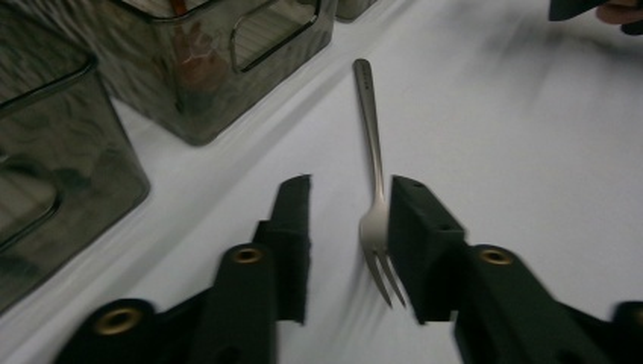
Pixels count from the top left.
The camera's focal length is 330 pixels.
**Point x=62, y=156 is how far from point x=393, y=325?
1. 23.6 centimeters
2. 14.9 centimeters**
2.

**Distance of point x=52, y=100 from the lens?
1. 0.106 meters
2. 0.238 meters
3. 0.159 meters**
1.

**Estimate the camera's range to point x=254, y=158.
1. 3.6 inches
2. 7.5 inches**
2.

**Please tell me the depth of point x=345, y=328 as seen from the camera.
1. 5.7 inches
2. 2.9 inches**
1.

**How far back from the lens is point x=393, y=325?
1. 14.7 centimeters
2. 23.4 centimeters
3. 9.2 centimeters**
1.

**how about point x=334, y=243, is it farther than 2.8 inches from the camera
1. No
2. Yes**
2.

